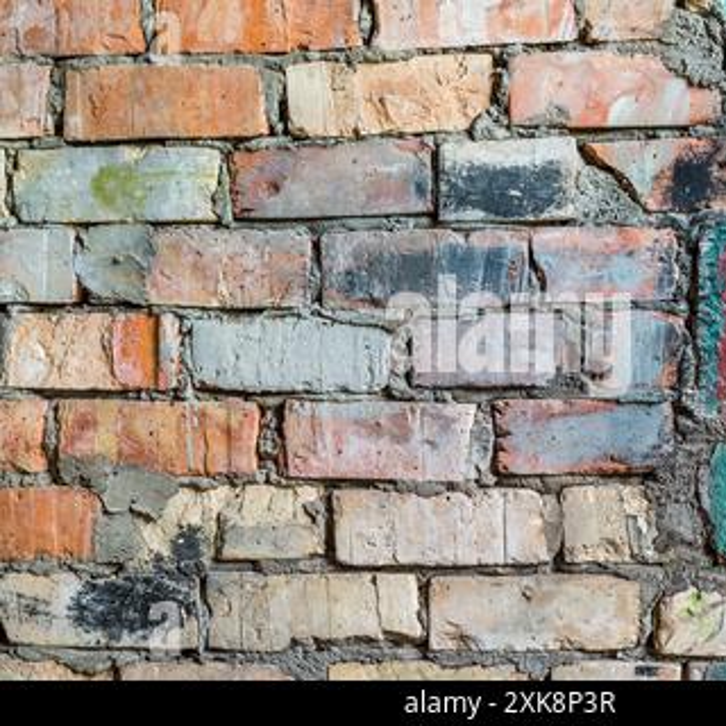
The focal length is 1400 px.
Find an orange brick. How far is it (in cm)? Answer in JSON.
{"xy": [604, 91], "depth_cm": 166.8}
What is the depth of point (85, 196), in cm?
170.5
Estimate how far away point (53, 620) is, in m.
1.736
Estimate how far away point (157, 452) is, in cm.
171.7
